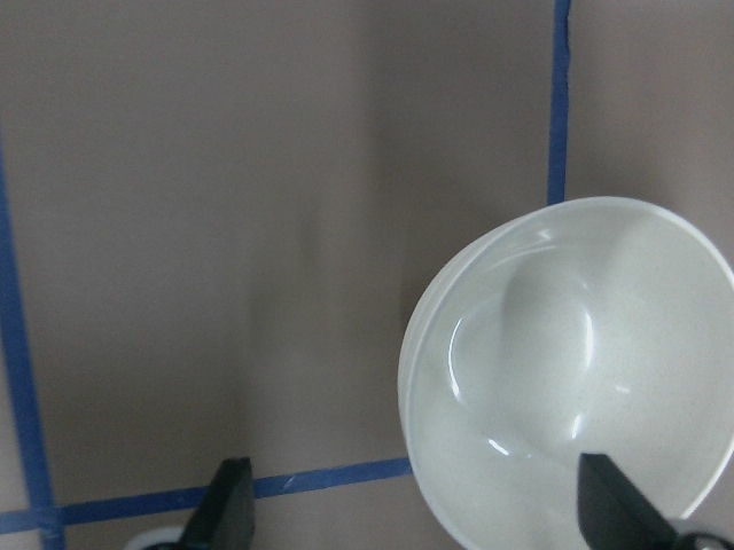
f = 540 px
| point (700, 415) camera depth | 24.8 centimetres |
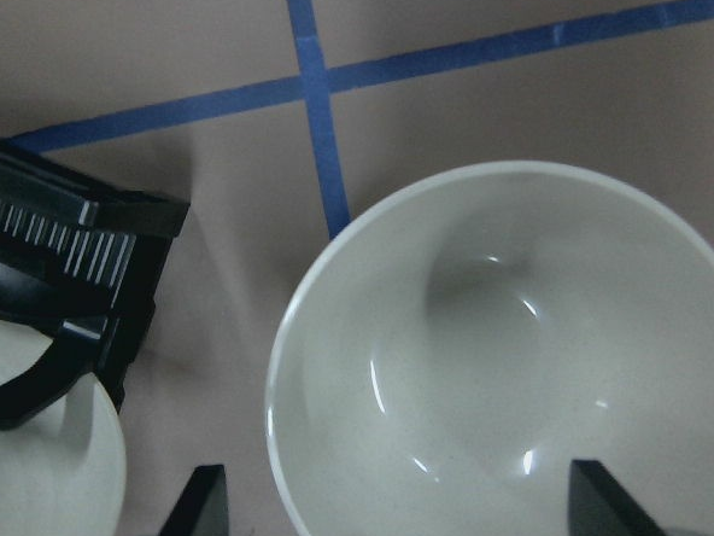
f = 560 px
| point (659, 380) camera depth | 20.9 centimetres |
